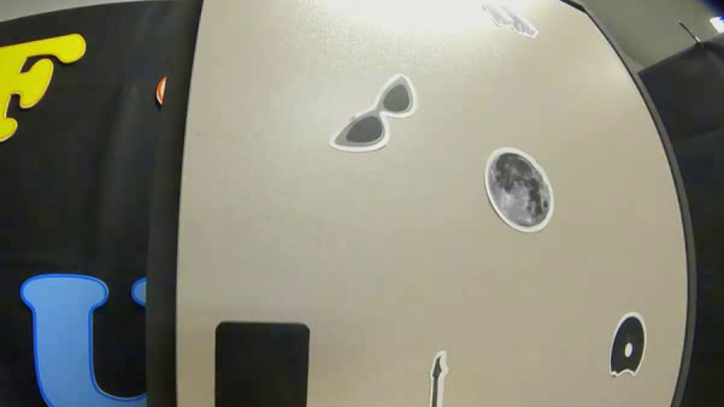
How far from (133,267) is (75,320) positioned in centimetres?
13.8

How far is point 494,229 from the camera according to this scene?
7.57 inches

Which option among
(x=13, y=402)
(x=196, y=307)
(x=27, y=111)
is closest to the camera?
(x=196, y=307)

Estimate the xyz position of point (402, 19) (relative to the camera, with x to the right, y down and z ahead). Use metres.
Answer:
(0.034, -0.134, 0.225)

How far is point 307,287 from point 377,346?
4.1 centimetres

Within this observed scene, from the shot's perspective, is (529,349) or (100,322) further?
(100,322)

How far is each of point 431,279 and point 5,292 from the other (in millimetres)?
660

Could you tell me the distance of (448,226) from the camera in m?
0.19

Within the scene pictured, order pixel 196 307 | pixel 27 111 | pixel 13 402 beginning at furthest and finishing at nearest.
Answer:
pixel 27 111 > pixel 13 402 > pixel 196 307

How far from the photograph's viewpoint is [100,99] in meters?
0.62

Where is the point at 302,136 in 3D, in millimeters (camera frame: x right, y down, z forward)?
(-26, -36, 181)

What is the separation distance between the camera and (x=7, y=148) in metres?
0.52

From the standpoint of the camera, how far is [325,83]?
195mm

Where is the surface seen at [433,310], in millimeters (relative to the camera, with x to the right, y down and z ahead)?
(33, 52, 169)

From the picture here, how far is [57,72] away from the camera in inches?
24.19

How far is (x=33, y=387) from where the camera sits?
38.4 cm

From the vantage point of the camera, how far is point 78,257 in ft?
1.64

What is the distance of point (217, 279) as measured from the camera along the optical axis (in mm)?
146

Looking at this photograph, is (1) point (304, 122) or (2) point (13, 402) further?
(2) point (13, 402)

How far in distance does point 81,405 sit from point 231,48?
0.60 metres

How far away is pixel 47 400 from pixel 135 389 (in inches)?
6.32

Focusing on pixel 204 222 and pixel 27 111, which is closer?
pixel 204 222

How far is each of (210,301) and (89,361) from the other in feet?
1.64
